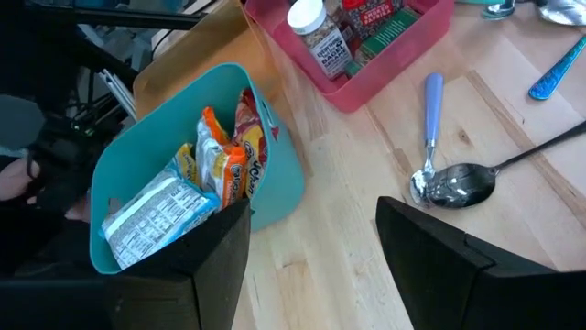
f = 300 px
distance, fingertips to the bin at (274, 174) ... 7 in
